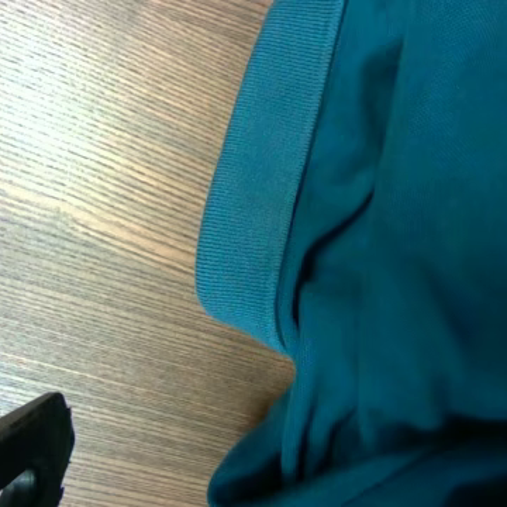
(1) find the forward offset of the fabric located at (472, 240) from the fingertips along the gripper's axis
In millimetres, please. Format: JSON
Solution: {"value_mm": 84}
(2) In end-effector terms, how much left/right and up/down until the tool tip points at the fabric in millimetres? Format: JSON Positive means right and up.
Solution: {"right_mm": 66, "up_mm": 2}
